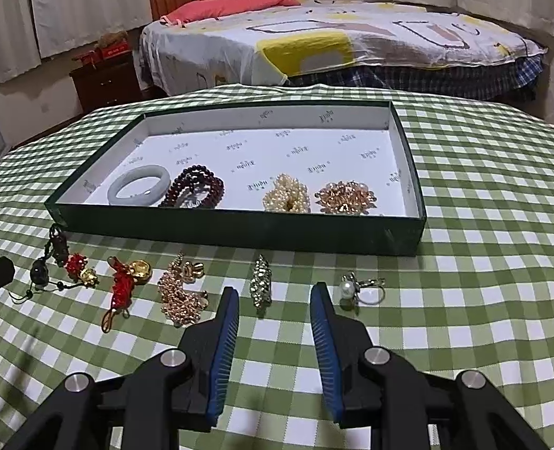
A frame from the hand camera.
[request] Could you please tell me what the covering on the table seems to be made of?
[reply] Woven fabric
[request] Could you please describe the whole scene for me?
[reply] A black two-fingered gripper reaches over a table with a checked cloth, where several small pieces of jewelry or ornaments lie in a loose row. Behind them is a shallow, dark-edged box with a white interior holding a pale ring-shaped item, a dark beaded item and two beaded clusters. A bed with a patterned cover stands in the background.
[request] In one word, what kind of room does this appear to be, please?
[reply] Bedroom
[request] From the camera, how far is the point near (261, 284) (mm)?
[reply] 196
